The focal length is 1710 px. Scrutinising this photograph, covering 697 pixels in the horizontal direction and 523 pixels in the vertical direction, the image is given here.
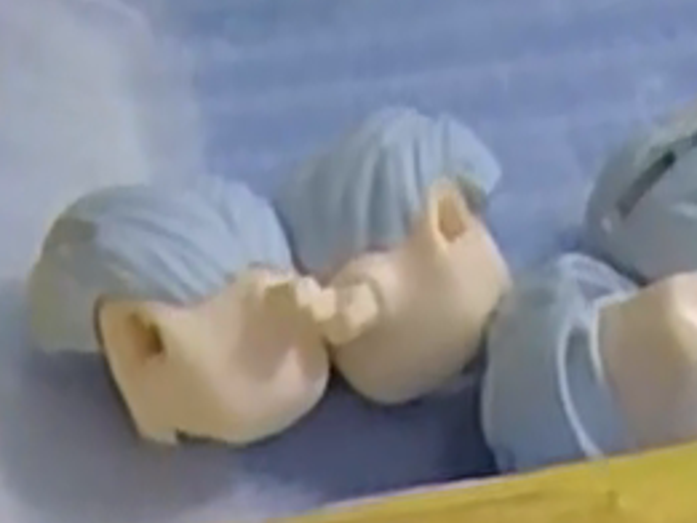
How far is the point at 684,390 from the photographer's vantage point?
14.3 centimetres

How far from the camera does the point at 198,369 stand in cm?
15.2

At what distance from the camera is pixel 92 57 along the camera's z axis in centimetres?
20.1

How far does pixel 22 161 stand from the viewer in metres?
0.179

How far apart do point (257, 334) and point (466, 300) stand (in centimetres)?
2.0

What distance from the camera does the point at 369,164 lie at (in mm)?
160

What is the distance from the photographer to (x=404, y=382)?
0.160 m

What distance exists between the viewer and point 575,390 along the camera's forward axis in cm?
14.8

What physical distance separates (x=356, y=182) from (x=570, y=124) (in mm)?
45

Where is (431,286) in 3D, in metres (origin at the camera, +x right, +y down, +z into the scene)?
(0.008, 0.002, 0.156)

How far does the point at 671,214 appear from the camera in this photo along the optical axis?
0.160 metres

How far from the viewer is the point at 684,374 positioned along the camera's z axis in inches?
5.63

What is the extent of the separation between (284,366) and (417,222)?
0.059ft

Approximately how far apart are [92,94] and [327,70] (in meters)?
0.028

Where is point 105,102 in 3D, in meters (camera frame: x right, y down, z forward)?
(-0.028, -0.018, 0.195)

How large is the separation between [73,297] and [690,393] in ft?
0.178

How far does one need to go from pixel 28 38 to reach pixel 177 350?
61 mm

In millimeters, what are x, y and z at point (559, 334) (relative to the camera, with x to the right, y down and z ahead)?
(18, 6, 148)
